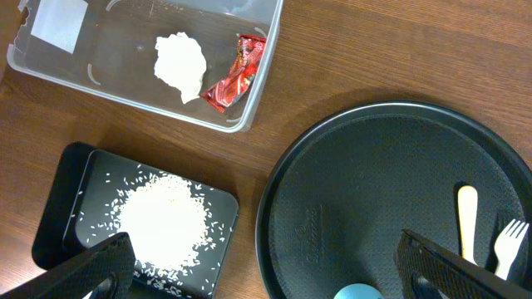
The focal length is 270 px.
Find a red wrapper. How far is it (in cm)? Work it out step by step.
Location: (226, 91)
Endpoints: (214, 106), (260, 36)
Size in the image = sqrt((260 - 214)^2 + (106 - 36)^2) = 84 px
Physical size: about 11.7 cm
Depth = focal length * physical size / size in the image = 270 * 11.7 / 84 = 37.6 cm
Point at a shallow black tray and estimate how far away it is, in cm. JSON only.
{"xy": [368, 175], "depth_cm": 37.2}
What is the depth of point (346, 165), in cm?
37.6
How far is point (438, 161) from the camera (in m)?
0.362
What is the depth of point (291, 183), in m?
0.382
